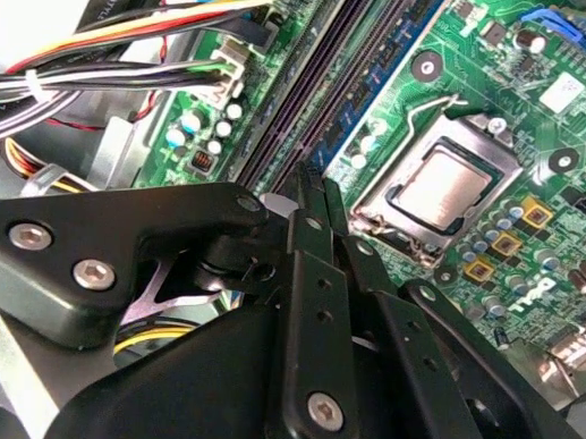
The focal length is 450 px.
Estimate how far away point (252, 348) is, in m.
0.080
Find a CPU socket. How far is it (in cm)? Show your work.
Pixel: (440, 184)
Endpoints: (385, 241), (485, 133)
Size in the image = sqrt((485 - 385)^2 + (241 - 133)^2) = 147 px
Actual size: about 6.5 cm
Depth = focal length * actual size / size in the image = 450 * 6.5 / 147 = 19.9 cm
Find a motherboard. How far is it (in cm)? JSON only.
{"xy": [460, 87], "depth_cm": 17.7}
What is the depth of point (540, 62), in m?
0.170
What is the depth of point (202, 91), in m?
0.152
